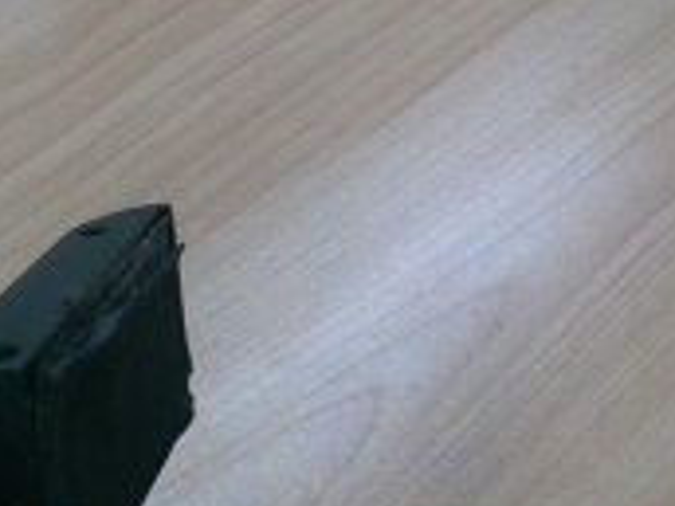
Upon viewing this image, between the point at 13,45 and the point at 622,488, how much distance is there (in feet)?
0.61

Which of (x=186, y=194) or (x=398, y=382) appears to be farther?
(x=186, y=194)

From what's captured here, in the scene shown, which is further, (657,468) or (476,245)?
(476,245)

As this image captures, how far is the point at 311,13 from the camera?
23.9cm

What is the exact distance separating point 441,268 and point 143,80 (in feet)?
0.30

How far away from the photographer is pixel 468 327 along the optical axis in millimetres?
193

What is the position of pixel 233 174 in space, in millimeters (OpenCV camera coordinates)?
(-25, -19, 212)

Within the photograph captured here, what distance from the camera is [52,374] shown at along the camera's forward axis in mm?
76

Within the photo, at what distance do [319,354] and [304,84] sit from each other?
0.252 ft

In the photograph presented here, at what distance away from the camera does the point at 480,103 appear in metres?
0.23

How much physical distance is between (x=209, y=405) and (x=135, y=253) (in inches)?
3.68

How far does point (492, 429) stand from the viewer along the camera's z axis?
18.1 cm

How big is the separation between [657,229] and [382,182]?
7.0cm

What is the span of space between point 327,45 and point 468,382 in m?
0.10

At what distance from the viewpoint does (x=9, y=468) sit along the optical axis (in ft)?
0.25

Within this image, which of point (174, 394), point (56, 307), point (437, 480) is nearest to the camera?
point (56, 307)

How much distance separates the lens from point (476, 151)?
0.22m

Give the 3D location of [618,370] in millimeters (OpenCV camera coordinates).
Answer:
(64, 27, 188)

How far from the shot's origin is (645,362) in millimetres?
189

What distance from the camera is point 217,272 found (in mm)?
199

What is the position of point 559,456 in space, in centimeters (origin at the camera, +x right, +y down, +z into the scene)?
(4.8, 4.4, 17.9)

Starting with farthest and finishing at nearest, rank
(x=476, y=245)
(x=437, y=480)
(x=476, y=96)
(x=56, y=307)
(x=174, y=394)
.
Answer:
(x=476, y=96) > (x=476, y=245) > (x=437, y=480) > (x=174, y=394) > (x=56, y=307)

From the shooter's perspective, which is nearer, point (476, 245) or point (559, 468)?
point (559, 468)
